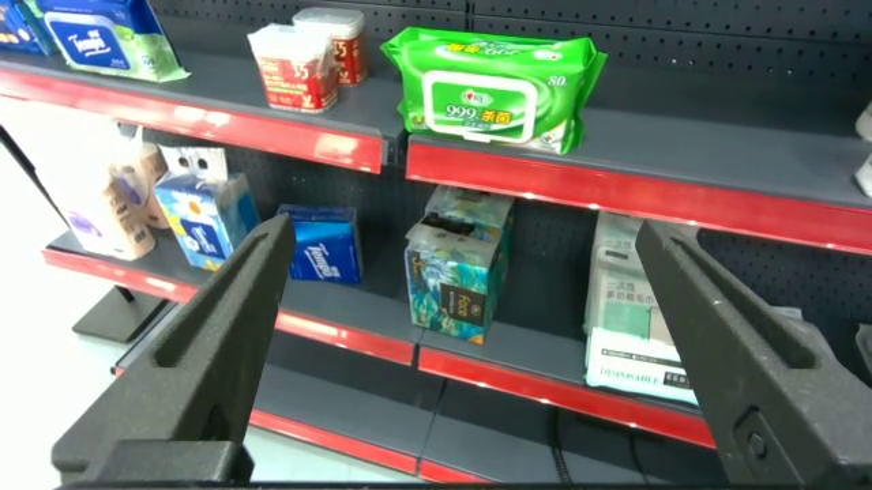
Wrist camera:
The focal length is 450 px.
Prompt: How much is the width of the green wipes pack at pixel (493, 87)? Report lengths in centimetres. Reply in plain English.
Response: The width of the green wipes pack at pixel (493, 87) is 10.4 centimetres.

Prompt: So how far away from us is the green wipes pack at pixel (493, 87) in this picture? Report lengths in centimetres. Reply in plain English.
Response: From the lens, the green wipes pack at pixel (493, 87) is about 42.4 centimetres away.

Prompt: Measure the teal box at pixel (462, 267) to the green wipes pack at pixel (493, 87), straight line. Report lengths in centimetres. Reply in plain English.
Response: The straight-line distance between the teal box at pixel (462, 267) and the green wipes pack at pixel (493, 87) is 27.9 centimetres.

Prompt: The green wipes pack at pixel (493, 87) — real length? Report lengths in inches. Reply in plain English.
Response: Measured along its longest side, the green wipes pack at pixel (493, 87) is about 7.2 inches.

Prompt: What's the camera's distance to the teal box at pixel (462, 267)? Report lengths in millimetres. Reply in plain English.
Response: Looking through the camera, the teal box at pixel (462, 267) is about 638 millimetres away.

